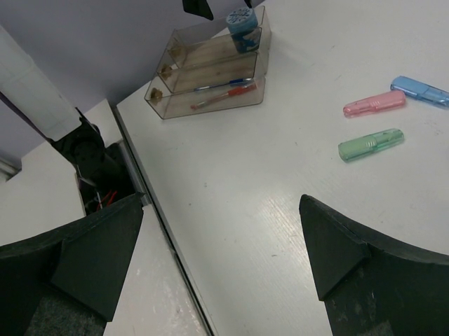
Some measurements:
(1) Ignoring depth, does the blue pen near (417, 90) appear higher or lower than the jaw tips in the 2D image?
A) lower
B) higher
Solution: B) higher
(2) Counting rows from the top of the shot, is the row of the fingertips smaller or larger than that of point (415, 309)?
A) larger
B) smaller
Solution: B) smaller
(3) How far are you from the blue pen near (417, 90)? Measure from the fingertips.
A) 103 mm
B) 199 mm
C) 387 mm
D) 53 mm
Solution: C) 387 mm
